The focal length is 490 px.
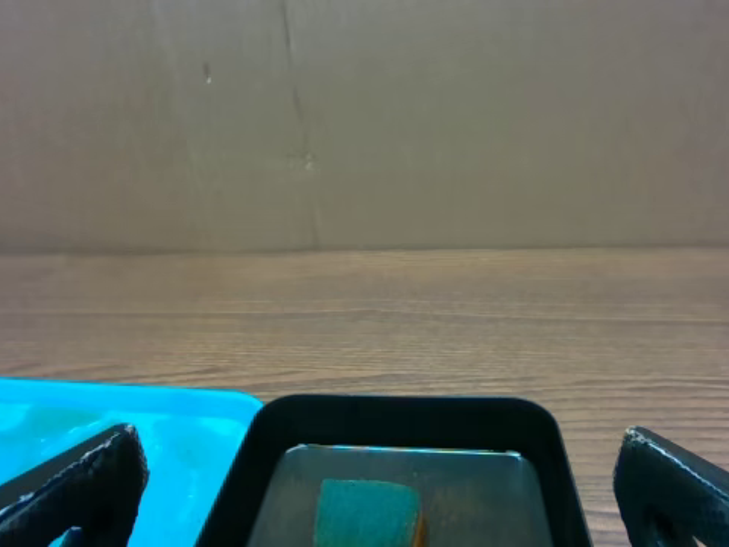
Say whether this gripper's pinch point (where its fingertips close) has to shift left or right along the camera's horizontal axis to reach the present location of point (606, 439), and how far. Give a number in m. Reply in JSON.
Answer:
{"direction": "right", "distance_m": 0.161}

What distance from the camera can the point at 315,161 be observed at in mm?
601

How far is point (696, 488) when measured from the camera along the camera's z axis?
7.0 cm

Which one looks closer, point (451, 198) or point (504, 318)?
point (504, 318)

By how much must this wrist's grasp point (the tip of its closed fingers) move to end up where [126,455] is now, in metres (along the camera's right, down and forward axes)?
(-0.046, -0.001, -0.004)

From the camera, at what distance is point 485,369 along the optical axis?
1.331 ft

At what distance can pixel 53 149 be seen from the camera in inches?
25.53

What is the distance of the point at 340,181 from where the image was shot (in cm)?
60.9

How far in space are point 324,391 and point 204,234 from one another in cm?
36.1

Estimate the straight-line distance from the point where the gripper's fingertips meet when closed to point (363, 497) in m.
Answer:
0.190

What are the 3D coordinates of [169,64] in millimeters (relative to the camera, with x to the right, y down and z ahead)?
(-226, -242, 573)

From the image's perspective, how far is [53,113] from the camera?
0.624 metres

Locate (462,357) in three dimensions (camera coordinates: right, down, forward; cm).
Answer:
(8.5, 7.3, 42.4)

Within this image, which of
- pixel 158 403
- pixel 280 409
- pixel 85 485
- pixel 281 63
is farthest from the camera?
pixel 281 63

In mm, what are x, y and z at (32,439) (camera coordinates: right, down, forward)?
(-247, 124, 370)

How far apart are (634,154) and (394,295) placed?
313 mm

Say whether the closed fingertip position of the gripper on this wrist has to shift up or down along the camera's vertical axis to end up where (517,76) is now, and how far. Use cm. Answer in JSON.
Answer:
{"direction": "up", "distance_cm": 24.7}

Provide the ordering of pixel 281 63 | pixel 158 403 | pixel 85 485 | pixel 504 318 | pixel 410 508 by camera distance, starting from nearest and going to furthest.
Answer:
pixel 85 485 < pixel 410 508 < pixel 158 403 < pixel 504 318 < pixel 281 63

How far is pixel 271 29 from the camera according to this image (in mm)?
540

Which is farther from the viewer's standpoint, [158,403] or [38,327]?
[38,327]

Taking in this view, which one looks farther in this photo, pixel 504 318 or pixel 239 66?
pixel 239 66

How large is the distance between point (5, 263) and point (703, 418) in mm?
852

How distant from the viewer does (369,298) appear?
0.530 metres

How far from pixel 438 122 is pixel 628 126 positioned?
8.16 inches

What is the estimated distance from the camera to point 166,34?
1.830 feet

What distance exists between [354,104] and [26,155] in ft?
1.474

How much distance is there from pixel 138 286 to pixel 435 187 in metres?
0.381
